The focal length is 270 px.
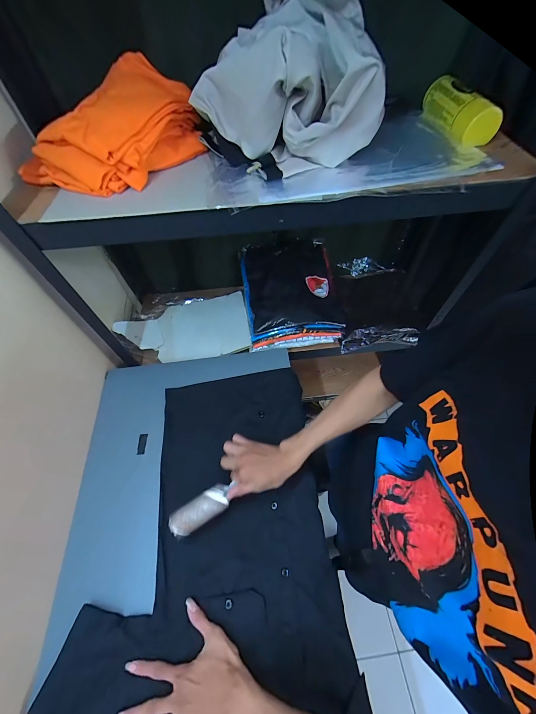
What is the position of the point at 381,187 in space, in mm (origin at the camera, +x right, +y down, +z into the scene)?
(182, -273, 440)

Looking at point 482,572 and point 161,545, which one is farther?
point 161,545

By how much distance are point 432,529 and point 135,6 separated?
886mm

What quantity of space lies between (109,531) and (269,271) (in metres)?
0.762

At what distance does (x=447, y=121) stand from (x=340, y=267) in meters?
0.518

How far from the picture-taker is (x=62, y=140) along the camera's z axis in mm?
435

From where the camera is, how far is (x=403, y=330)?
2.671 feet

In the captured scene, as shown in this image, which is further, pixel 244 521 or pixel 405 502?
pixel 244 521

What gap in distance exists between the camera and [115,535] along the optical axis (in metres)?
0.576

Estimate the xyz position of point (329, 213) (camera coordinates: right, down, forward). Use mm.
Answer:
(102, -239, 454)

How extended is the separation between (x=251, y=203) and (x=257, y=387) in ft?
1.430

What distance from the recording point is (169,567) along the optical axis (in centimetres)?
51.6

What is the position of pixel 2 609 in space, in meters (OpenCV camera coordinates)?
(-0.411, 0.391, 0.423)

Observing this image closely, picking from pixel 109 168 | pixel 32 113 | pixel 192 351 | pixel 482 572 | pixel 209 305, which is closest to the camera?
pixel 482 572

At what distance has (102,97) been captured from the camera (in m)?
0.436

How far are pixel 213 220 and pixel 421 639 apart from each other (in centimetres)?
62.3

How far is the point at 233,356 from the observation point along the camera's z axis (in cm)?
80.0

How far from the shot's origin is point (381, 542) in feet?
1.353

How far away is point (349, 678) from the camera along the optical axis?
0.439 meters

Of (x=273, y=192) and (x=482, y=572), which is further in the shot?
(x=273, y=192)

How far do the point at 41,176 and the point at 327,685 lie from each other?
0.976 m

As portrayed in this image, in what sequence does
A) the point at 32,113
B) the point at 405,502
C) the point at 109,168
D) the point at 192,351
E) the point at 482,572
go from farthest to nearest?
1. the point at 192,351
2. the point at 32,113
3. the point at 109,168
4. the point at 405,502
5. the point at 482,572

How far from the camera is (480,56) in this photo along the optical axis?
45.6 centimetres
